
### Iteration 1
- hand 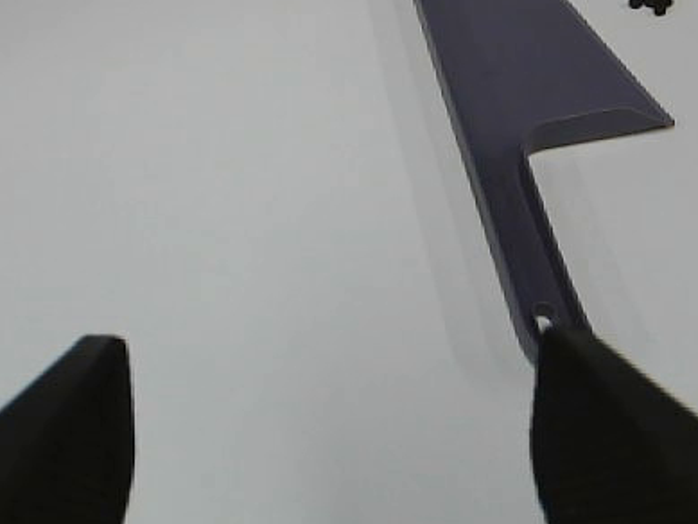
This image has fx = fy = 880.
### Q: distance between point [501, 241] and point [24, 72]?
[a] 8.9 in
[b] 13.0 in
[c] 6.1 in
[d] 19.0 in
b


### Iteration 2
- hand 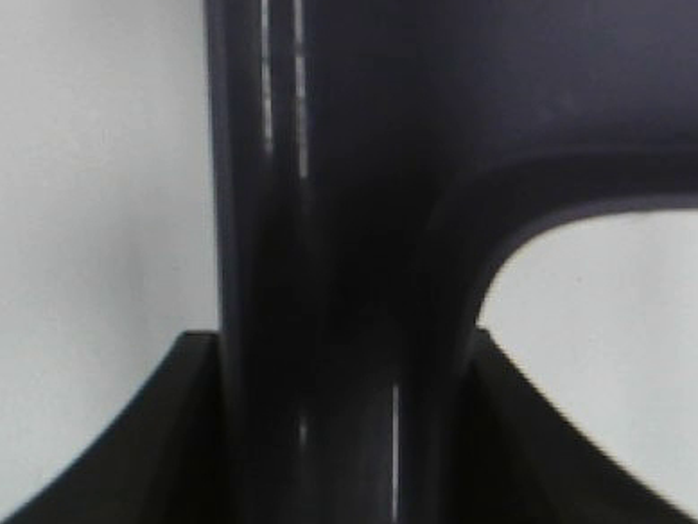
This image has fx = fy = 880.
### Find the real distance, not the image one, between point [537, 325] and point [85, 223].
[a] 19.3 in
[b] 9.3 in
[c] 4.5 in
c


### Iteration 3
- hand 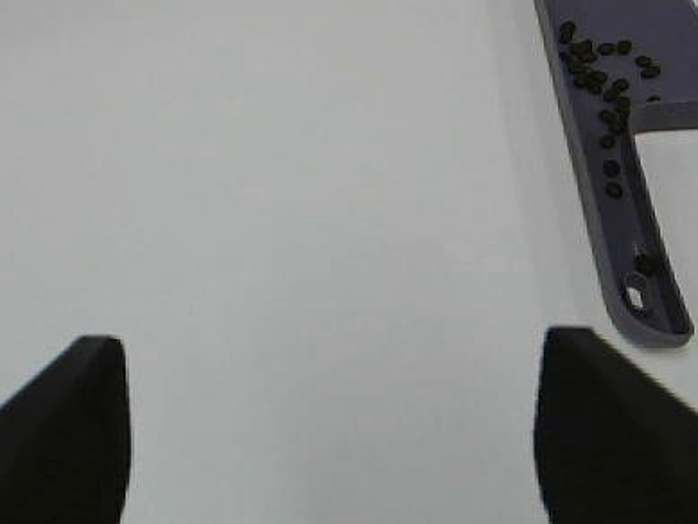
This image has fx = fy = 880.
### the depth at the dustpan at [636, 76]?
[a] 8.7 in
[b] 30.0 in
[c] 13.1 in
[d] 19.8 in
d

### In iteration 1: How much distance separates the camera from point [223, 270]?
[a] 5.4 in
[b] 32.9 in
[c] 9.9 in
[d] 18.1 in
d

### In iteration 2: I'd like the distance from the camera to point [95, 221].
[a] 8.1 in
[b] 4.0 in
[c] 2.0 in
a

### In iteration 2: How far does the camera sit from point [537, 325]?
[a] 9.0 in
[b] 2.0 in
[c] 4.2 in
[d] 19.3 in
a

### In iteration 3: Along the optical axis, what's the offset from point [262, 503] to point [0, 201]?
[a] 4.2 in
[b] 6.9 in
a

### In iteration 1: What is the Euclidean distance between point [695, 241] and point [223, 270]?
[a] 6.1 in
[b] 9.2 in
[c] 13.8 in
b

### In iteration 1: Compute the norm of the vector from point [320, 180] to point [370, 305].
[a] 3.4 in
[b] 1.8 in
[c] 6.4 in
a

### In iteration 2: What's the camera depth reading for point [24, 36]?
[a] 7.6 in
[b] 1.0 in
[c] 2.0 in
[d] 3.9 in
a

